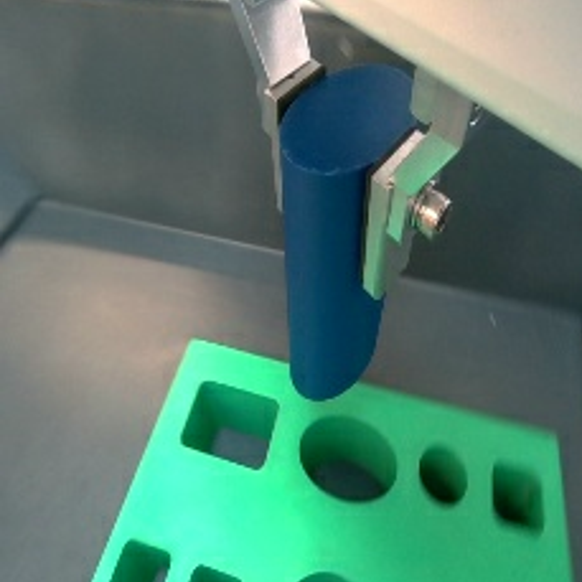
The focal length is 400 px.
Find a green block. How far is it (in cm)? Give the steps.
Location: (456, 527)
Edges: (130, 489), (560, 489)
Size in the image = 560 - 130 = 430 px
Real size: about 23.7 cm
Distance from the camera = focal length * real size / size in the image = 400 * 23.7 / 430 = 22.0 cm
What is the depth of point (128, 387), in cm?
30.8
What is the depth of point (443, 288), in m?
0.352
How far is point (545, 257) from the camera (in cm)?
31.4
